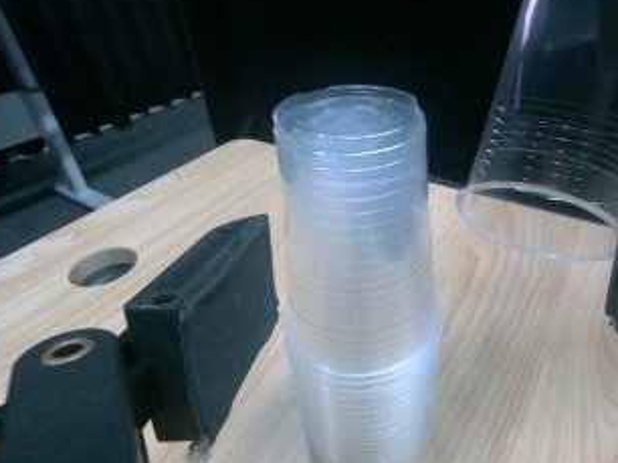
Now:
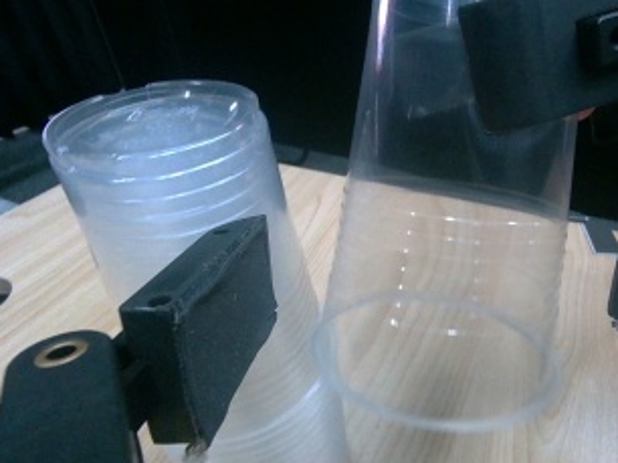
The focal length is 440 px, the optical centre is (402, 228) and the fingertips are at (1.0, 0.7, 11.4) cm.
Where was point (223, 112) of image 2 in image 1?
[394, 112]
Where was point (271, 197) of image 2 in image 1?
[419, 183]
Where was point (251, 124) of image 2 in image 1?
[416, 124]
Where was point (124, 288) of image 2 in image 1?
[305, 242]
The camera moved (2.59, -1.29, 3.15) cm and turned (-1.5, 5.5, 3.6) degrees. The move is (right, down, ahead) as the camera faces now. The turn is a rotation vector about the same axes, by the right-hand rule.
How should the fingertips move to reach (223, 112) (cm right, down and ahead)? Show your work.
Match in image 1: (394, 112)
Lens distortion: small
Corrected for the turn = (394, 112) rotated by (1.5, -5.5, -3.6) degrees = (344, 101)
Disparity in x = 344 - 223 = 121 px
Pixels from centre = 344 - 402 = -58 px
Depth = (focal length * move right - pixels from centre * move ahead) / disparity = (440 * 2.59 - (-58) * 3.15) / 121 = (1139.6 - (-182.7)) / 121 = 1322.3 / 121 = 10.9 cm
Right of the camera = (x - centre x) * depth / focal length = (223 - 402) * 10.9 / 440 = -4.4 cm
Down from the camera = (y - centre y) * depth / focal length = (112 - 228) * 10.9 / 440 = -2.9 cm
From the fingertips = (right, down, depth) - fingertips = (-4.4, -2.9, 10.9) - (1.0, 0.7, 11.4) = (-5.4, -3.6, -0.5) cm
Between the fingers? no
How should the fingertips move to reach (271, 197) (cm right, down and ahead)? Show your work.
Match in image 1: (419, 183)
Lens distortion: small
Corrected for the turn = (419, 183) rotated by (1.5, -5.5, -3.6) degrees = (374, 172)
Disparity in x = 374 - 271 = 103 px
Pixels from centre = 374 - 402 = -28 px
Depth = (focal length * move right - pixels from centre * move ahead) / disparity = (440 * 2.59 - (-28) * 3.15) / 103 = (1139.6 - (-88.2)) / 103 = 1227.8 / 103 = 11.9 cm
Right of the camera = (x - centre x) * depth / focal length = (271 - 402) * 11.9 / 440 = -3.5 cm
Down from the camera = (y - centre y) * depth / focal length = (197 - 228) * 11.9 / 440 = -0.8 cm
From the fingertips = (right, down, depth) - fingertips = (-3.5, -0.8, 11.9) - (1.0, 0.7, 11.4) = (-4.5, -1.5, 0.5) cm
Between the fingers? maybe
